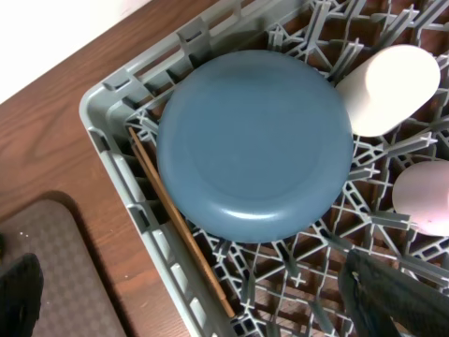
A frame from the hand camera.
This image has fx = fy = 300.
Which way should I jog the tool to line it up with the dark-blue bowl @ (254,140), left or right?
right

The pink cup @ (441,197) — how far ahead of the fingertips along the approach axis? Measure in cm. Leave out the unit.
14.5

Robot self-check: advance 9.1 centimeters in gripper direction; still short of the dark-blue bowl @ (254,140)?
Yes

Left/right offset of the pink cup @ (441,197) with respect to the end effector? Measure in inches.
8.3 to the right

